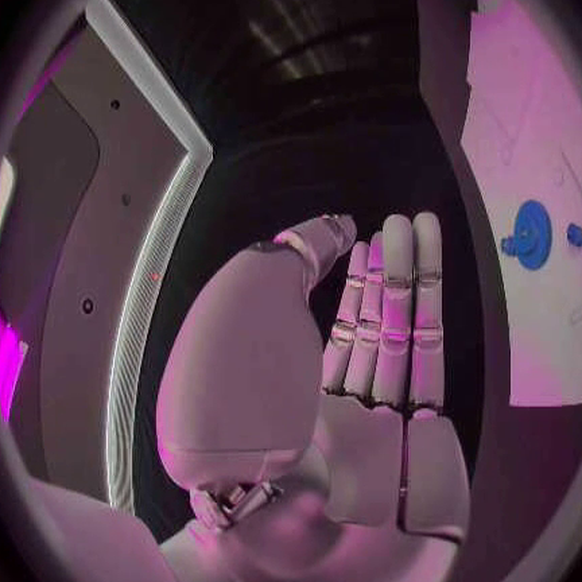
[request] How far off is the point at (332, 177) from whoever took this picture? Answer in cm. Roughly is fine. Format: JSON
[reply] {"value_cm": 73}
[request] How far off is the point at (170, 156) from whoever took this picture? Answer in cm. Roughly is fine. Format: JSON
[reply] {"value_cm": 104}
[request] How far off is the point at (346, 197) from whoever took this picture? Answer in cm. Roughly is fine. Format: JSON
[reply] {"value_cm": 67}
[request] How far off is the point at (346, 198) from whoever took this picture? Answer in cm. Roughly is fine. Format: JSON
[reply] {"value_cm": 67}
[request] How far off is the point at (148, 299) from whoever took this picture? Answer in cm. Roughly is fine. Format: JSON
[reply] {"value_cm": 106}
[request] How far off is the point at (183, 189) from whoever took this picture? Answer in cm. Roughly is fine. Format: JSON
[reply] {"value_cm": 115}
